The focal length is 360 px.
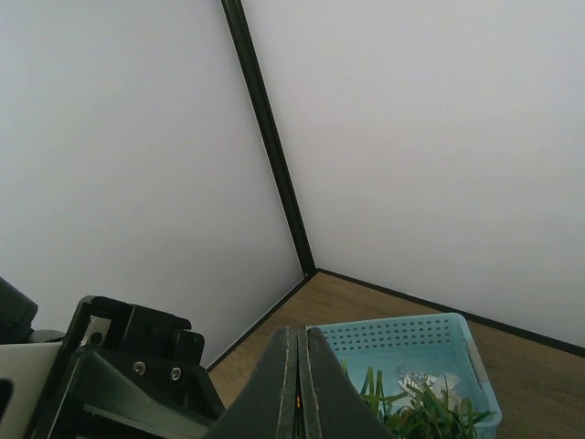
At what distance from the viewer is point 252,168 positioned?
86.4cm

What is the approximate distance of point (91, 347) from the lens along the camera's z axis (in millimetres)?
161

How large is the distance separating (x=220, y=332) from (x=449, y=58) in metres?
0.736

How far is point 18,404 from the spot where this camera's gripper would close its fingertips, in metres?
0.133

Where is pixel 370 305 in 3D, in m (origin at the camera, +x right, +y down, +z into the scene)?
(0.184, 0.199, 0.820)

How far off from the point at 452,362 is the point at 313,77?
60.0 centimetres

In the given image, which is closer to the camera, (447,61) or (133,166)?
(447,61)

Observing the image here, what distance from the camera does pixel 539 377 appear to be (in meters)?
0.576

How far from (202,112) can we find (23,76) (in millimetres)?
306

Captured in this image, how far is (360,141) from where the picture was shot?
2.349 ft

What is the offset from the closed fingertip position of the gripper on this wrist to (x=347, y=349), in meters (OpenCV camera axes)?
(0.111, 0.223, 0.607)

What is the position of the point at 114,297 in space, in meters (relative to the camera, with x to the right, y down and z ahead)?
(-0.333, 0.148, 0.670)

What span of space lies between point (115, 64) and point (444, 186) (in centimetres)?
61.7

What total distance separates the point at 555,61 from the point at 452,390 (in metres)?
0.503

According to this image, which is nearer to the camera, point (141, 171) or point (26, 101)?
point (26, 101)

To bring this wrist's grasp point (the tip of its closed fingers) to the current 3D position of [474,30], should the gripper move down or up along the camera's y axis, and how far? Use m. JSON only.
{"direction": "up", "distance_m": 0.298}

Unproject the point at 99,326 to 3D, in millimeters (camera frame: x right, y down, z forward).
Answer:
(-97, 55, 179)

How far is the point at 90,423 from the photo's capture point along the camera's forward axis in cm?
15.2

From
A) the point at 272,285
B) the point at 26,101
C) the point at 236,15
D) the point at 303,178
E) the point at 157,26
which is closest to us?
the point at 26,101

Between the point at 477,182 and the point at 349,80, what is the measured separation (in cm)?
29.1

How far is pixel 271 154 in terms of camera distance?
2.901 ft

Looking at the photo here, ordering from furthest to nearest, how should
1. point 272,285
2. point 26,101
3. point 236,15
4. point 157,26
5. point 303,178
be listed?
point 272,285 > point 303,178 > point 236,15 > point 157,26 > point 26,101

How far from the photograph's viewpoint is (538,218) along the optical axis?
1.840ft

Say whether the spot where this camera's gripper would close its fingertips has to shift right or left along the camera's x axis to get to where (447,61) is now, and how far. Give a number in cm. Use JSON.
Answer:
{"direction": "right", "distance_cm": 23.6}

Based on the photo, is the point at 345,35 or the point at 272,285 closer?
the point at 345,35

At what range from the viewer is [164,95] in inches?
26.71

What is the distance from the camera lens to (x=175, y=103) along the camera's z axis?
2.293 feet
